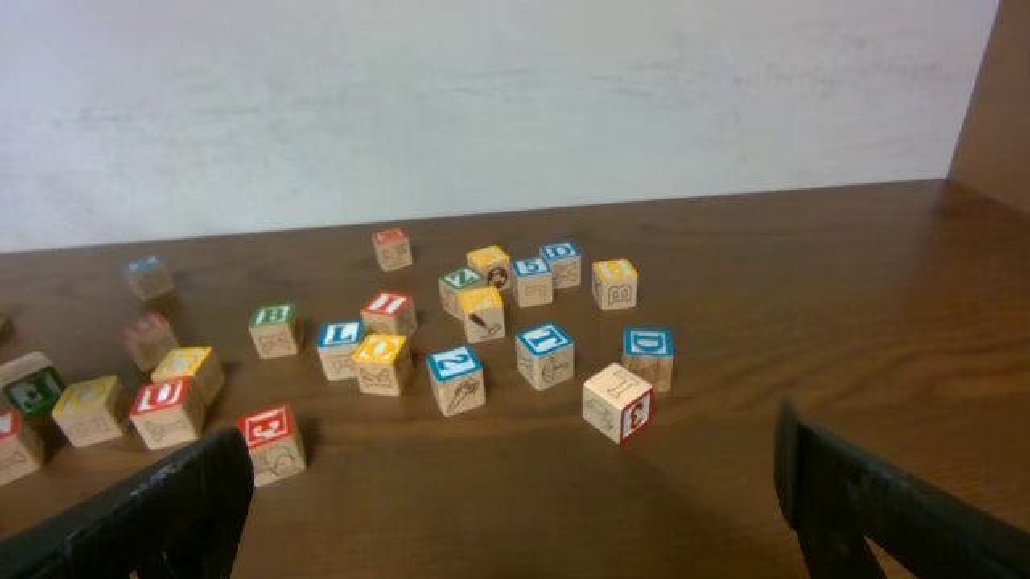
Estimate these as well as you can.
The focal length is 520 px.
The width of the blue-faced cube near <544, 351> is 4 cm.
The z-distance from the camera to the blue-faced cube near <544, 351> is 34 cm.
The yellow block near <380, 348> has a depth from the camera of 35 cm.
